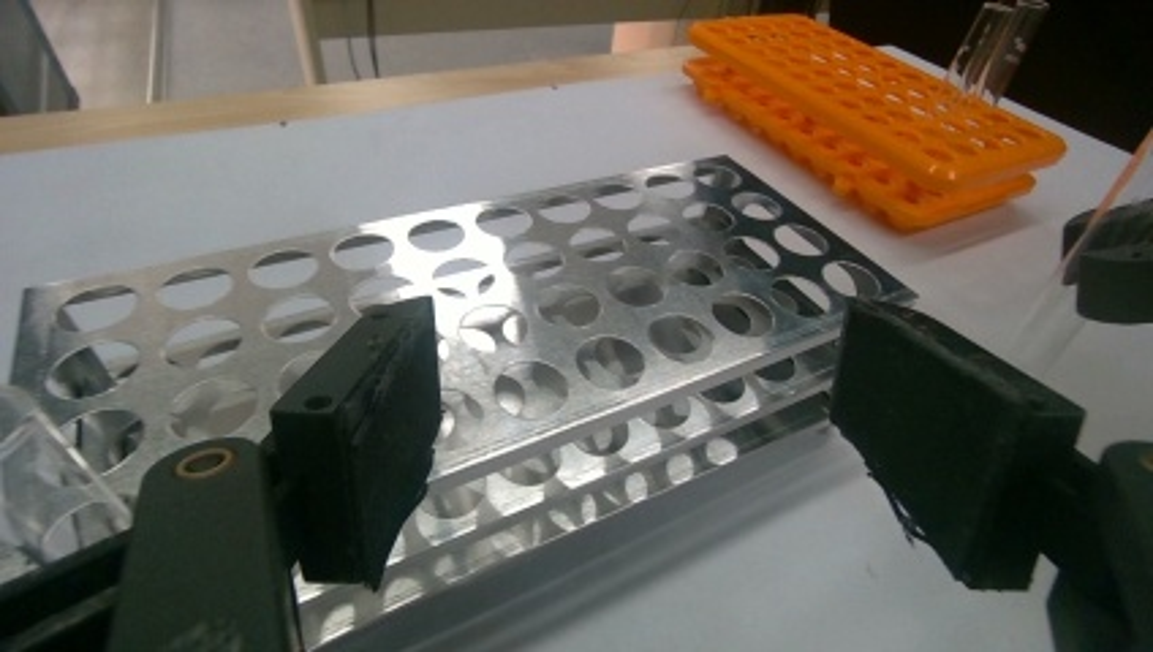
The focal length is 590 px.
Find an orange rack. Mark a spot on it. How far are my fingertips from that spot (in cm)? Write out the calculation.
Where the fingertips would meet: pixel (628, 336), depth ≈ 11.2 cm
Orange rack: pixel (917, 150), depth ≈ 32.9 cm
Ahead = object depth − fingertip depth = 32.9 − 11.2 = 21.7 cm
Right of the fingertips ≈ 18.2 cm
Down from the fingertips ≈ -10.1 cm
Total distance = √(ahead² + right² + down²) = √(21.7² + 18.2² + (-10.1)²) = 30.1 cm
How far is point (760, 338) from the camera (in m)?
0.171
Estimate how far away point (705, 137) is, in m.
0.421
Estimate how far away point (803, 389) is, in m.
0.199
